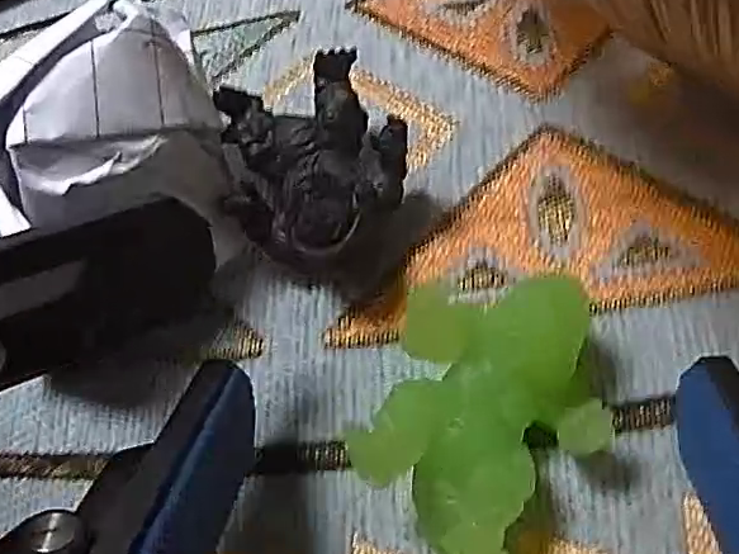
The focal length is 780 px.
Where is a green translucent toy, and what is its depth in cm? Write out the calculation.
Location: (492, 413)
Edge pixels: (428, 549), (554, 275)
Span in pixels = √((554 − 428)² + (549 − 275)²) = 302 px
True span ≈ 4.5 cm
Distance = focal length × true span ÷ span in pixels = 780 × 4.5 ÷ 302 = 11.6 cm
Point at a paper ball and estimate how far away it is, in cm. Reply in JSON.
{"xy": [93, 115], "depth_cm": 11.5}
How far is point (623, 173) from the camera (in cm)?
14.8
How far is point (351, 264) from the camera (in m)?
0.146
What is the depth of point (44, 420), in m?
0.135
